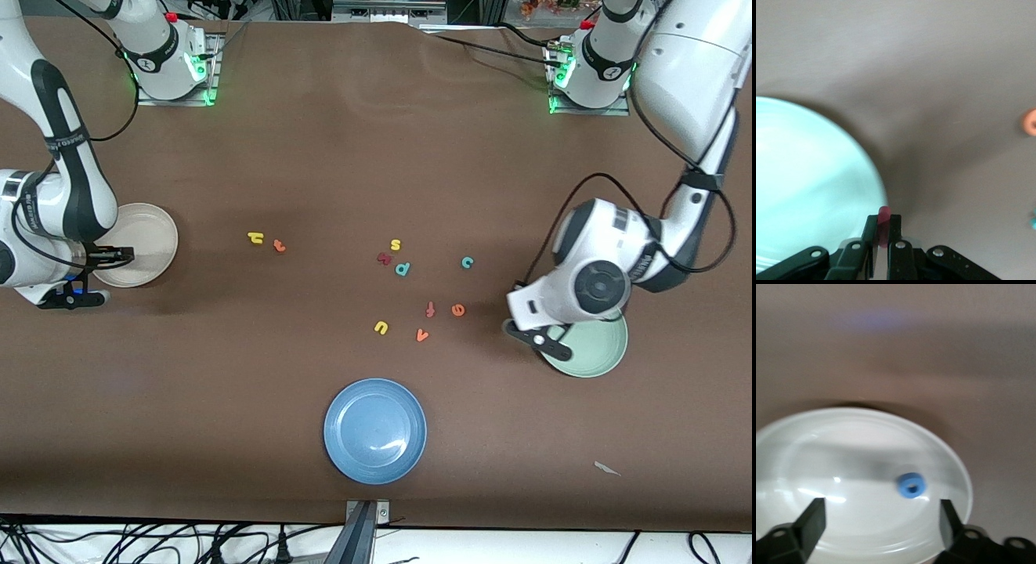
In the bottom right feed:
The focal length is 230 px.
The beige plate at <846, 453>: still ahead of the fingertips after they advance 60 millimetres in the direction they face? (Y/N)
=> N
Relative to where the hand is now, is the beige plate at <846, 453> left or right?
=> left
